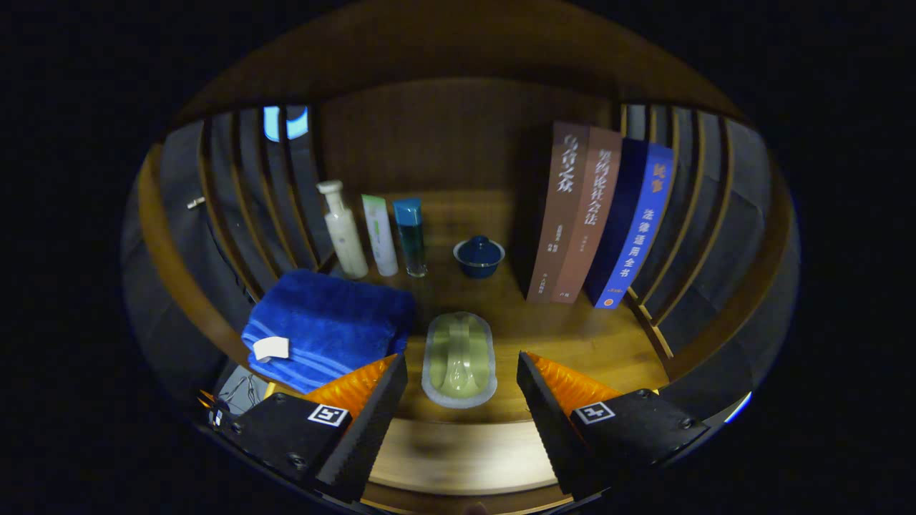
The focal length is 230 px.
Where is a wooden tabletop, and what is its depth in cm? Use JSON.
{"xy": [572, 336], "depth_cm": 26.4}
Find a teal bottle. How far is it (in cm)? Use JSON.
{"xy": [411, 235], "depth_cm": 31.6}
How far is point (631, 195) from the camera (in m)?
0.203
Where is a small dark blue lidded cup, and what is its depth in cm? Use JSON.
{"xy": [479, 257], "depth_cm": 33.3}
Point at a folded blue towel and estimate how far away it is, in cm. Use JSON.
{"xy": [328, 326], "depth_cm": 20.7}
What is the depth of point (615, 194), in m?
0.232
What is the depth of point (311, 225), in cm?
34.5
